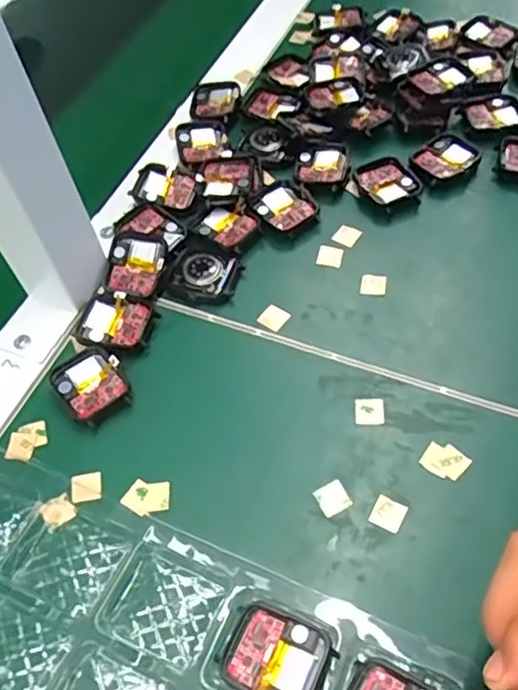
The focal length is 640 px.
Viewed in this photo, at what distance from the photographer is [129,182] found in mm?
460

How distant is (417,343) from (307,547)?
0.456 feet

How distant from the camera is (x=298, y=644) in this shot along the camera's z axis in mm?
273

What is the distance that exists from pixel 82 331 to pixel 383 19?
383 millimetres

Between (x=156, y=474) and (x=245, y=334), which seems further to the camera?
(x=245, y=334)

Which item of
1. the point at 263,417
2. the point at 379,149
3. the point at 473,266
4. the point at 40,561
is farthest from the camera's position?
the point at 379,149

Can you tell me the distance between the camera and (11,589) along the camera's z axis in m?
0.301

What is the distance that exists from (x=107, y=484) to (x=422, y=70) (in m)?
0.373

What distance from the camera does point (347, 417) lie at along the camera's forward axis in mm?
349

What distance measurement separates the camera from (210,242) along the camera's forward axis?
419mm

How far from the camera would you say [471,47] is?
52.5 cm

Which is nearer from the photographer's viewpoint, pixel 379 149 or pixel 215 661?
pixel 215 661

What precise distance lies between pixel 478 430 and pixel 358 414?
65mm

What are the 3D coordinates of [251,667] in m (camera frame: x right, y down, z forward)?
(-0.003, 0.140, 0.271)

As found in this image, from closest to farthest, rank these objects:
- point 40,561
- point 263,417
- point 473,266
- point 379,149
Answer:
point 40,561 < point 263,417 < point 473,266 < point 379,149

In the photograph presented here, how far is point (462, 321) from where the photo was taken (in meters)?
0.386

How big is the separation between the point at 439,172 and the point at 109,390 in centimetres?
27.2

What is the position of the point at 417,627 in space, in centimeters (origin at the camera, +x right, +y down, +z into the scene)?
(7.2, 12.8, 28.3)

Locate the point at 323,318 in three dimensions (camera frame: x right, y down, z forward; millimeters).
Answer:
(40, -16, 390)

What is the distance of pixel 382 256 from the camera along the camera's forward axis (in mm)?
411

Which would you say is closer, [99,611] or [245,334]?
[99,611]

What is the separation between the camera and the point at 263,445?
346 mm

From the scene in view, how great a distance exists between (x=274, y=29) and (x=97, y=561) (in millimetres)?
693
